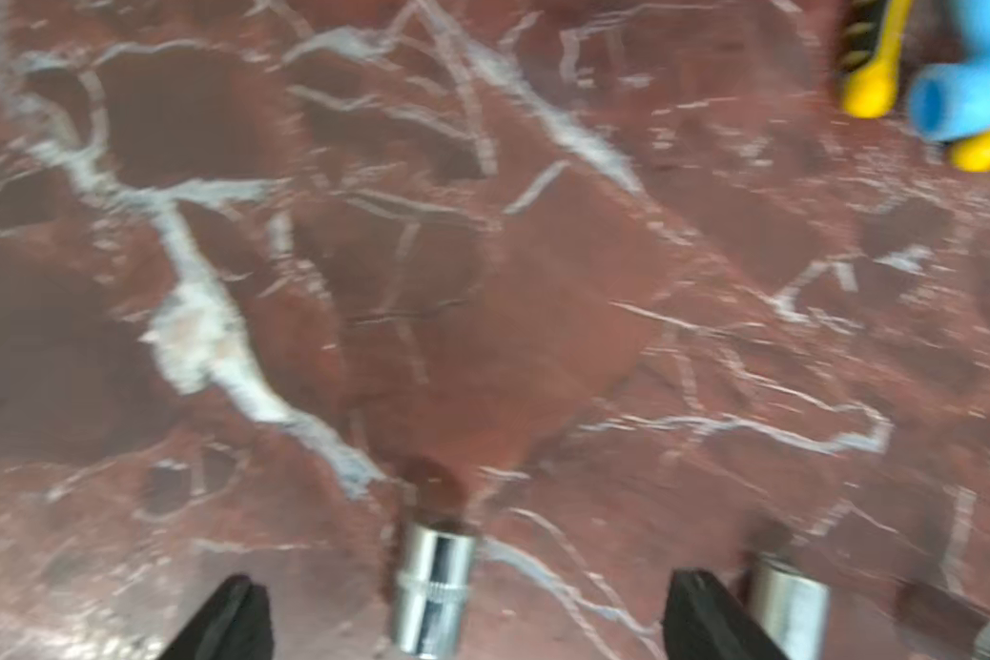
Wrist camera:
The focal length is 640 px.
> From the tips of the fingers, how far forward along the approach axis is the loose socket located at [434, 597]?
In the pointing direction, the distance still to close between the jaws and the loose socket located at [434, 597] is 1.4 inches.
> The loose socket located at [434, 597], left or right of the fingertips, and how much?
Compared with the fingertips, the loose socket located at [434, 597] sits off to the side by 0.3 inches to the left.
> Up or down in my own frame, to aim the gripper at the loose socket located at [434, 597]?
In the gripper's frame, pointing straight at the loose socket located at [434, 597] requires the gripper to move down.
